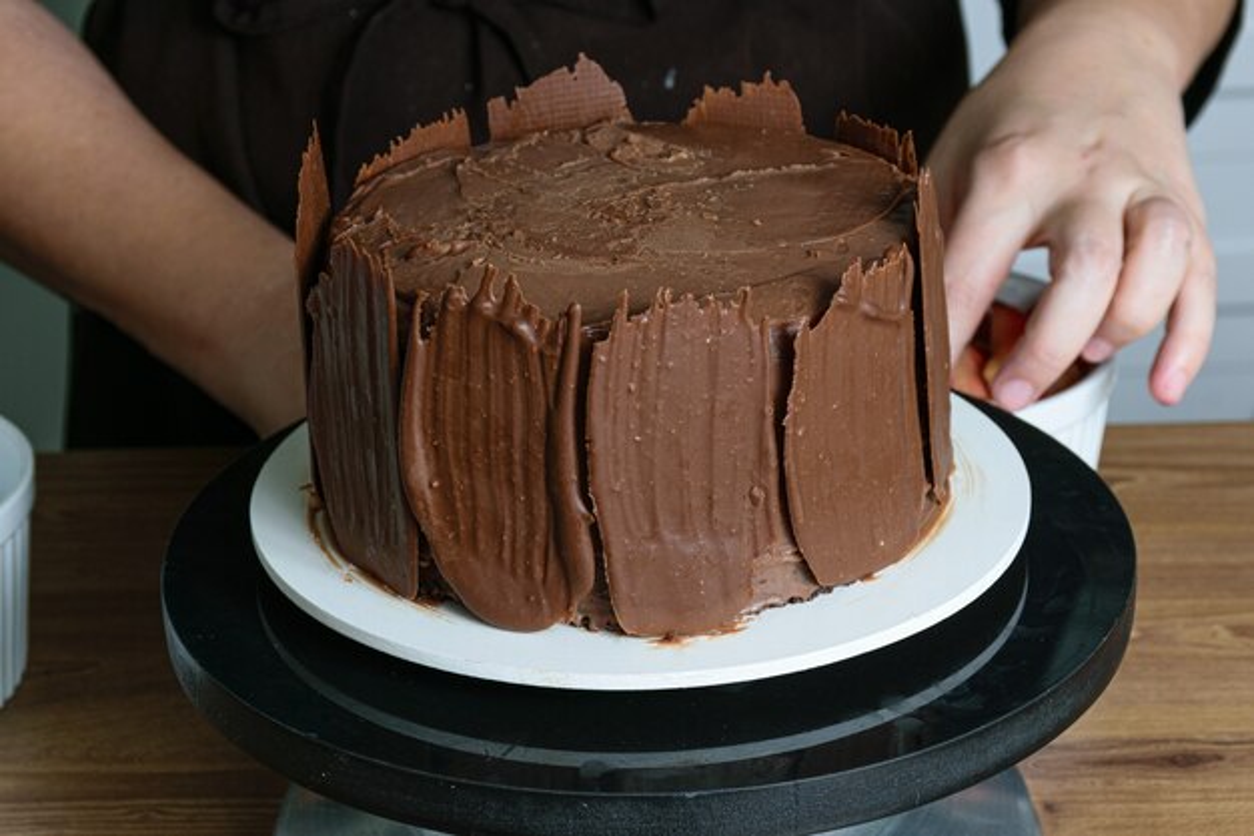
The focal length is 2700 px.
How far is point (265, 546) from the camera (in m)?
0.734
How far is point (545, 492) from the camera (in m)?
0.689
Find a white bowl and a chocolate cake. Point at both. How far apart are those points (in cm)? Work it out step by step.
White bowl: pixel (1072, 399), depth: about 92.7 cm
Chocolate cake: pixel (628, 359), depth: about 67.1 cm
Difference across the image: about 15.3 cm
Depth difference = 92.7 - 67.1 = 25.6 cm
Distance = sqrt(difference across the image^2 + depth difference^2) = sqrt(15.3^2 + 25.6^2) = 29.8 cm
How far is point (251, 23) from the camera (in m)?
1.030
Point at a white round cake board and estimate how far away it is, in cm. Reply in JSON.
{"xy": [660, 662], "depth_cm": 68.4}
